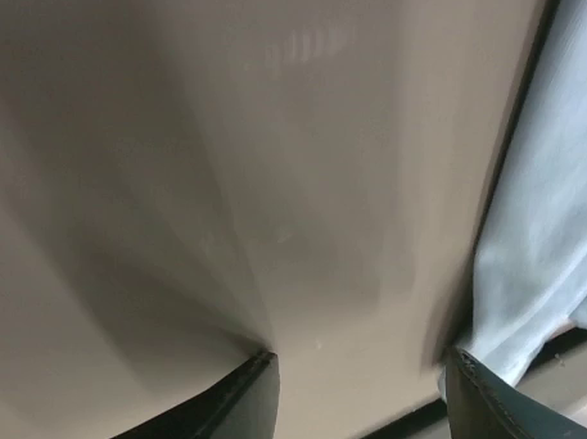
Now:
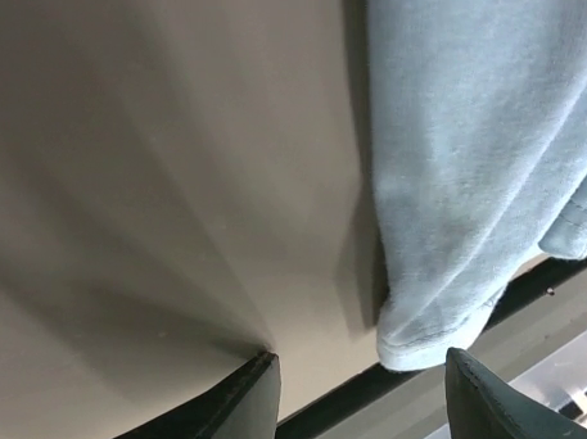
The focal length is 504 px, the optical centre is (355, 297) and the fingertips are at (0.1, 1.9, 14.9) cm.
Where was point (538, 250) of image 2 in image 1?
[567, 320]
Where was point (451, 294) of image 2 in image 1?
[510, 342]
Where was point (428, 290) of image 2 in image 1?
[500, 335]
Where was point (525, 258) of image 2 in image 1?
[559, 325]
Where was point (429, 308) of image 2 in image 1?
[493, 351]
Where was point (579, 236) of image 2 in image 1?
out of view
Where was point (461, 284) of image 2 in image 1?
[520, 334]
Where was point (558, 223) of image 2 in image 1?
[585, 300]
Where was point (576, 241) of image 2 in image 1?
out of view
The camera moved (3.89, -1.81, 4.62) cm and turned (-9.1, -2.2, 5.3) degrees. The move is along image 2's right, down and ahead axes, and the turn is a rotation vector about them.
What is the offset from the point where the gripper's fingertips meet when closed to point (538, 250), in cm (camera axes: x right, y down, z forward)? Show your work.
Same point in image 1: (567, 320)
Lens distortion: small
With the camera's turn undone = (567, 320) rotated by (9.1, 2.2, -5.3) degrees = (590, 218)
Disparity in x = 590 − 538 = 52 px
Pixels from centre = 590 − 355 = 235 px
Depth = (focal length × move right − pixels from centre × move ahead) ÷ disparity = (504 × 3.89 − 235 × 4.62) ÷ 52 = (1960.56 − 1085.7) ÷ 52 = 874.86 ÷ 52 = 16.8 cm
Right of the camera = (x − centre x) × depth ÷ focal length = (538 − 355) × 16.8 ÷ 504 = 6.1 cm
Down from the camera = (y − centre y) × depth ÷ focal length = (250 − 297) × 16.8 ÷ 504 = -1.6 cm
From the fingertips = (right, down, depth) − fingertips = (6.1, -1.6, 16.8) − (0.1, 1.9, 14.9) = (6.0, -3.5, 1.9) cm
Between the fingers? no
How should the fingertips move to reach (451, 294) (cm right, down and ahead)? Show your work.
Same point in image 1: (510, 342)
Lens distortion: small
With the camera's turn undone = (510, 342) rotated by (9.1, 2.2, -5.3) degrees = (531, 246)
Disparity in x = 531 − 451 = 80 px
Pixels from centre = 531 − 355 = 176 px
Depth = (focal length × move right − pixels from centre × move ahead) ÷ disparity = (504 × 3.89 − 176 × 4.62) ÷ 80 = (1960.56 − 813.12) ÷ 80 = 1147.44 ÷ 80 = 14.3 cm
Right of the camera = (x − centre x) × depth ÷ focal length = (451 − 355) × 14.3 ÷ 504 = 2.7 cm
Down from the camera = (y − centre y) × depth ÷ focal length = (294 − 297) × 14.3 ÷ 504 = -0.1 cm
From the fingertips = (right, down, depth) − fingertips = (2.7, -0.1, 14.3) − (0.1, 1.9, 14.9) = (2.6, -2.0, -0.6) cm
Between the fingers? maybe
